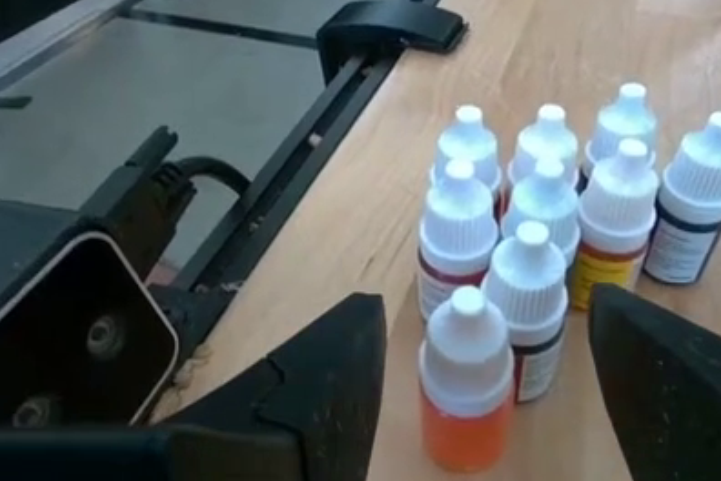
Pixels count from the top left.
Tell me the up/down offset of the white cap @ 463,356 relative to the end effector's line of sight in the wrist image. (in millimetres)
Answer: down: 3 millimetres
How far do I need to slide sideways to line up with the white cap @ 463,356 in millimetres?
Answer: left: 5 millimetres
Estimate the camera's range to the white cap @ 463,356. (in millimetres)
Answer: 100 millimetres
